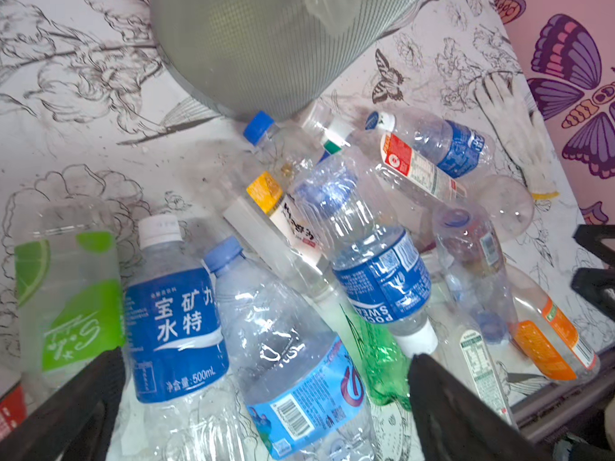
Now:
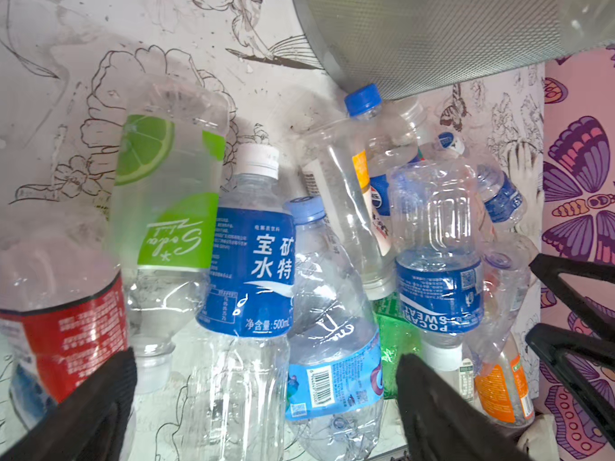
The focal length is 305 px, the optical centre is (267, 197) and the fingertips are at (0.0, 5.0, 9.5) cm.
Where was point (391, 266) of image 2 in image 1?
[329, 271]
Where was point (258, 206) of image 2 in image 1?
[154, 275]
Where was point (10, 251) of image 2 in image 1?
out of view
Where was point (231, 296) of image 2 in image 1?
[147, 366]
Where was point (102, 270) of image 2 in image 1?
out of view
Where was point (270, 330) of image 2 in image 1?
[190, 385]
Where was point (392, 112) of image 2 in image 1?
[292, 125]
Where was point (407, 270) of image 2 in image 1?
[337, 272]
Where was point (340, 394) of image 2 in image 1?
[317, 418]
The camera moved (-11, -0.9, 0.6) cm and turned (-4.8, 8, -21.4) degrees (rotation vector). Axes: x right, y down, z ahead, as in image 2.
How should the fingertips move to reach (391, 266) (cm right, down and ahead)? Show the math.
In image 1: (329, 271)
Lens distortion: small
Corrected for the turn = (329, 271) rotated by (4.8, -8, 21.4) degrees = (260, 253)
Parallax in x = 260 − 391 = -131 px
Pixels from centre = 260 − 267 = -7 px
Depth = (focal length × move right − pixels from centre × move ahead) ÷ parallax = (305 × (-11) − (-7) × 0.6) ÷ (-131) = (-3355 − (-4.2)) ÷ (-131) = -3350.8 ÷ (-131) = 25.6 cm
Right of the camera ≈ 10.4 cm
Down from the camera ≈ 5.4 cm
From the fingertips = (right, down, depth) − fingertips = (10.4, 5.4, 25.6) − (0.0, 5.0, 9.5) = (10.4, 0.4, 16.1) cm
If I closed now, would that point be between the fingertips? no
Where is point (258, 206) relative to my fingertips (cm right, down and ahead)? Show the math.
In image 1: (154, 275)
Lens distortion: small
Corrected for the turn = (154, 275) rotated by (4.8, -8, 21.4) degrees = (88, 196)
Parallax in x = 88 − 258 = -170 px
Pixels from centre = 88 − 267 = -179 px
Depth = (focal length × move right − pixels from centre × move ahead) ÷ parallax = (305 × (-11) − (-179) × 0.6) ÷ (-170) = (-3355 − (-107.4)) ÷ (-170) = -3247.6 ÷ (-170) = 19.1 cm
Right of the camera = (x − centre x) × depth ÷ focal length = (258 − 267) × 19.1 ÷ 305 = -0.6 cm
Down from the camera = (y − centre y) × depth ÷ focal length = (206 − 197) × 19.1 ÷ 305 = 0.6 cm
From the fingertips = (right, down, depth) − fingertips = (-0.6, 0.6, 19.1) − (0.0, 5.0, 9.5) = (-0.6, -4.4, 9.6) cm
If I closed now, would that point be between the fingertips? no
